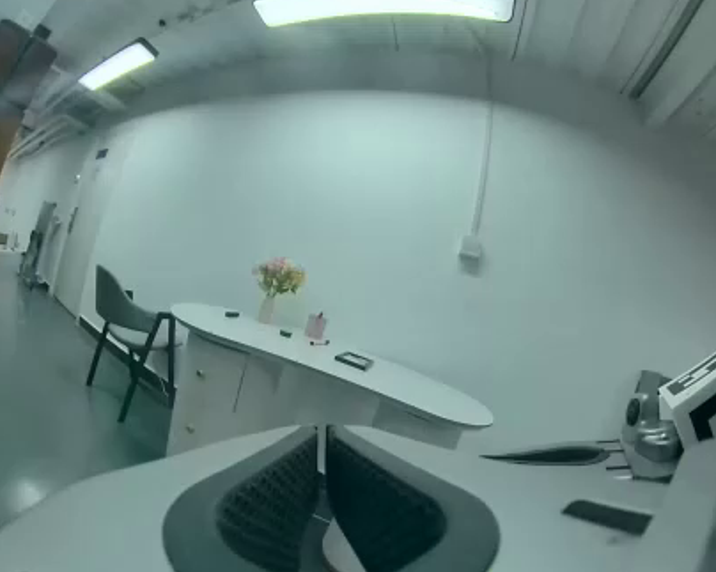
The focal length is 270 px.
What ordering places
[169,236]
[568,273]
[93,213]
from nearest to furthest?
[568,273]
[169,236]
[93,213]

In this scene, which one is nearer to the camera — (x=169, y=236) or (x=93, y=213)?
(x=169, y=236)

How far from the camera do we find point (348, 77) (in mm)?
1505

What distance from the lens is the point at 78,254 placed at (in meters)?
2.046

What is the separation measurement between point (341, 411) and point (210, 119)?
2.301 m

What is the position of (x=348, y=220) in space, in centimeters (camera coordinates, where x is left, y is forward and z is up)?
(4.7, 135.6, 33.7)

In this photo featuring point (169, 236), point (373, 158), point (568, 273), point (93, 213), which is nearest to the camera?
point (568, 273)

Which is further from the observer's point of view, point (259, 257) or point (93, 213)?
point (93, 213)

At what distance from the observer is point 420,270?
124.8 cm

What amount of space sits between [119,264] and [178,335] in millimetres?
1148

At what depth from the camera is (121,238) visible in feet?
6.015

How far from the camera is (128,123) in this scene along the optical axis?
212.5cm

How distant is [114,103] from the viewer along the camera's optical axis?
1.979 meters

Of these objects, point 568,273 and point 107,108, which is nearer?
point 568,273

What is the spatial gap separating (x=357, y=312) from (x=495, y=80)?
155.8 centimetres

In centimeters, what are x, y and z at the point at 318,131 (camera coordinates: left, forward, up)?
(22.1, 148.4, 93.5)

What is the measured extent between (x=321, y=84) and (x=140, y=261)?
1.890 meters

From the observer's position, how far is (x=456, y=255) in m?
1.223

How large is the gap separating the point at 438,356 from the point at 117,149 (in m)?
3.642

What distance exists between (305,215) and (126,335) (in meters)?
1.242

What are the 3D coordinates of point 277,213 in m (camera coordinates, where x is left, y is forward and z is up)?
(0.454, 1.458, 0.421)

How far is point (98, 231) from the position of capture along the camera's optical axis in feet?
6.492

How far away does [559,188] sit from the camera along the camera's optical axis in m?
1.152
